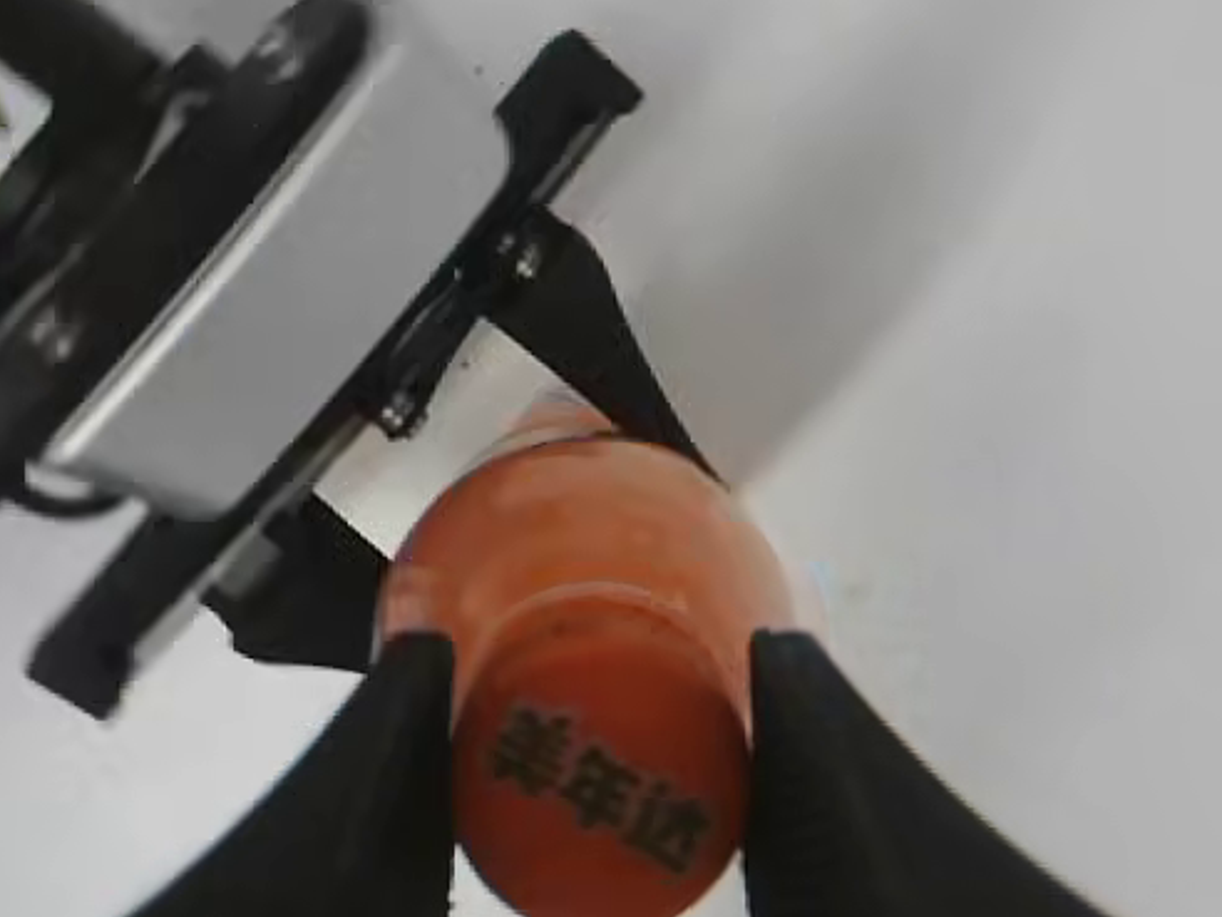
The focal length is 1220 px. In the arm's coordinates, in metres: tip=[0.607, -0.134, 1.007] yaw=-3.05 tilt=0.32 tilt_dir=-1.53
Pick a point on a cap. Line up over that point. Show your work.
Cap: at (597, 781)
Where the gripper would land: (604, 732)
Error right in the image ≈ -0.001 m
Error up in the image ≈ -0.002 m
Image right, in the arm's axes = (cos(yaw), sin(yaw)) = (cos(-3.05), sin(-3.05)) = (-0.996, -0.091)
Image up, in the arm's axes = (-sin(yaw), cos(yaw)) = (0.091, -0.996)
Move = error right × image right + error up × image up = -0.001 × (-0.996, -0.091) + (-0.002) × (0.091, -0.996) = (0.001, 0.002) m
Goal = tip + move = (0.607, -0.134) + (0.001, 0.002) = (0.608, -0.132) m
Length of the move = √(0.001² + 0.002²) = 0.002 m
Lined up before the move (within 0.02 m)? 0.002 < 0.02, so yes
